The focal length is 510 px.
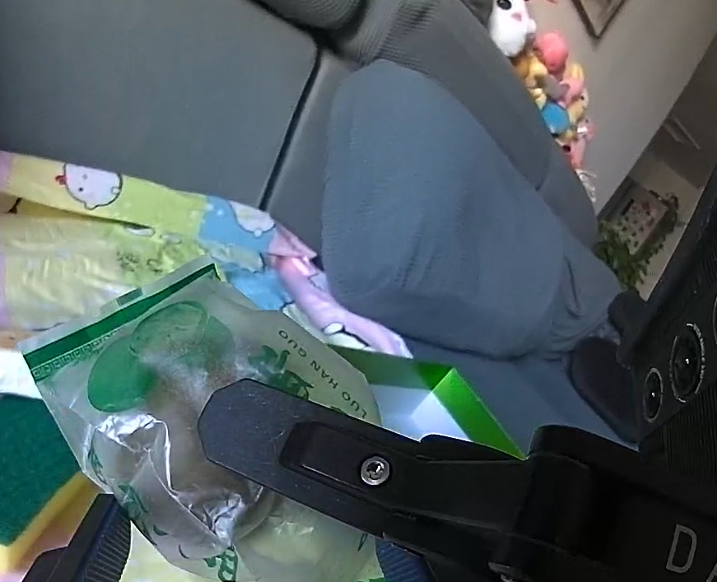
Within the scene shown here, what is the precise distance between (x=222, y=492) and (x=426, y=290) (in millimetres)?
575

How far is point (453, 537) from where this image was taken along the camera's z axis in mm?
67

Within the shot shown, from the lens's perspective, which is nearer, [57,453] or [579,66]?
[57,453]

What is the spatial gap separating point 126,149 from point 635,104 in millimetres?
1977

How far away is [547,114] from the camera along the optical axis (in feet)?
4.200

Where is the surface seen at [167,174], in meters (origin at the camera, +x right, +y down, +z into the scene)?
(-0.221, -0.145, 0.567)

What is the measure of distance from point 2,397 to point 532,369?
3.665 ft

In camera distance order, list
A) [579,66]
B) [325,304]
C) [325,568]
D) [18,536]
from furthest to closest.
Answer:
[579,66] > [325,304] > [18,536] > [325,568]

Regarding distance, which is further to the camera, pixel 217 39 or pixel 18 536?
pixel 217 39

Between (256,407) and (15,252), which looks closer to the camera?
(256,407)

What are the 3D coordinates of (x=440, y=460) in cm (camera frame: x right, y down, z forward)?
(1.3, 2.6, 7.5)

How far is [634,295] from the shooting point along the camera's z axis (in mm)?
1574

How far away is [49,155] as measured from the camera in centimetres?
45.2

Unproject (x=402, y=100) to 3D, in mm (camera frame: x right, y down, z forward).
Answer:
(64, -246, 624)

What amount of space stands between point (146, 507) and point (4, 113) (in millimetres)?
489

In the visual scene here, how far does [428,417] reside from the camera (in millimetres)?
495

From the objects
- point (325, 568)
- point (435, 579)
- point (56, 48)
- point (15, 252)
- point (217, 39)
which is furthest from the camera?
point (217, 39)

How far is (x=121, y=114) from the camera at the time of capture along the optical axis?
1.626ft

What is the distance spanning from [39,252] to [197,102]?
27.9cm

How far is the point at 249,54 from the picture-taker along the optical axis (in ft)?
1.912

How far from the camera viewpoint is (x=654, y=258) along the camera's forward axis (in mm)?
4167

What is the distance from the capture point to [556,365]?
4.676 feet

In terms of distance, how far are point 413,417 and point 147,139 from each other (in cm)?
42.4
